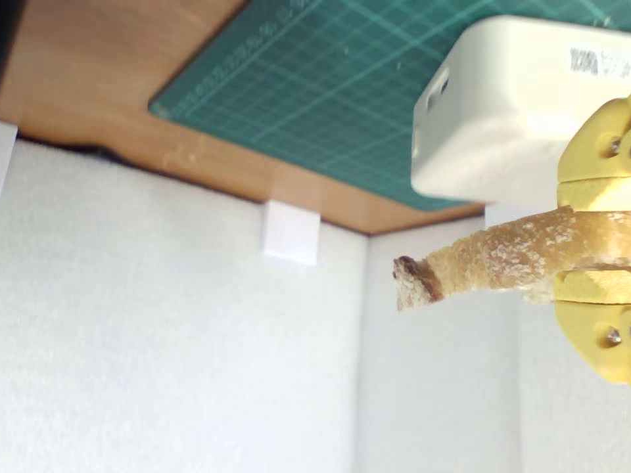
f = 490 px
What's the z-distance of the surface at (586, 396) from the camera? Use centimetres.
41.1

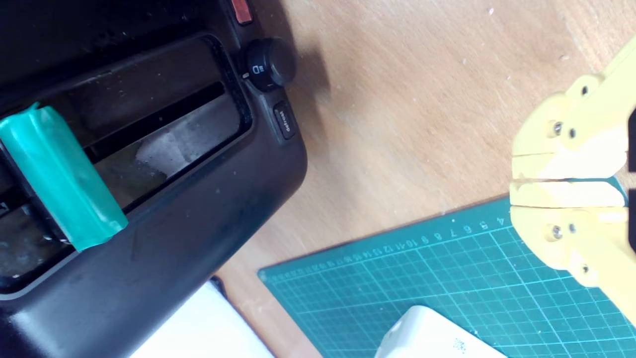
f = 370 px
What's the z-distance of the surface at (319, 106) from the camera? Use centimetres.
33.9

